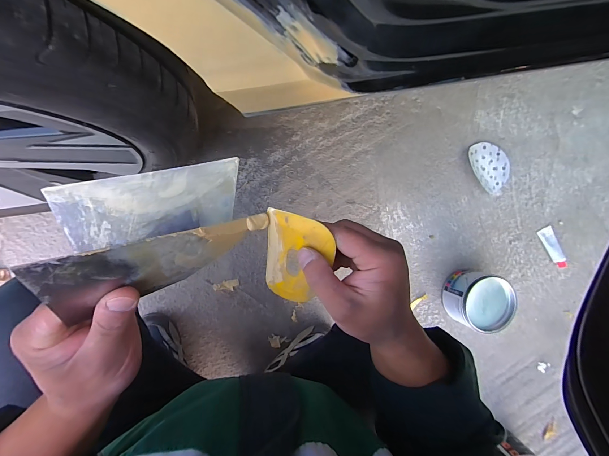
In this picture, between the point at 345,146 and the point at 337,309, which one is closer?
the point at 337,309

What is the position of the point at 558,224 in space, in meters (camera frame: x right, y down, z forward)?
(0.764, -0.010, 0.830)

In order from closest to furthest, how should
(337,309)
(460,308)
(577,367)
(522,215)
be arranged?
(337,309) < (577,367) < (460,308) < (522,215)

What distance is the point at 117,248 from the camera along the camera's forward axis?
143 mm

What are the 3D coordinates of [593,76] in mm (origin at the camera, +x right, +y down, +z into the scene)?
(881, -463, 842)

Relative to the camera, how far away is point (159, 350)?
505 millimetres

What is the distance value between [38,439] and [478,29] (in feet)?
2.109

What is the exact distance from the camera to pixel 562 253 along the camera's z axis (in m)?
0.813

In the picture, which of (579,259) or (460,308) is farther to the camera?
(579,259)

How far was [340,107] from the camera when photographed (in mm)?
731

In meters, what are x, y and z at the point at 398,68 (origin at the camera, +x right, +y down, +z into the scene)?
(0.134, -0.228, 0.394)

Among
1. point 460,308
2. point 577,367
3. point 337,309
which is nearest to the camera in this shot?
point 337,309

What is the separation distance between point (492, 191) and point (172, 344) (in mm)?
939

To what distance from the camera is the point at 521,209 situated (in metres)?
0.812

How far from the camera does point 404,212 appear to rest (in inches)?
30.00

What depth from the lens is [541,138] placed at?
2.640 feet

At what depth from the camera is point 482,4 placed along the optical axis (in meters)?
0.358

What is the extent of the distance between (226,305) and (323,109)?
22.33 inches

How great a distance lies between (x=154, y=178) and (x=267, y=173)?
1.631 ft

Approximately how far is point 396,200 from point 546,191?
1.560ft

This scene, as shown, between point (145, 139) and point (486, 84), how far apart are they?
88.0 centimetres

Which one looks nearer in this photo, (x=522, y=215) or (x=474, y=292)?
(x=474, y=292)

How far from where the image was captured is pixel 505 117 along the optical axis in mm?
785
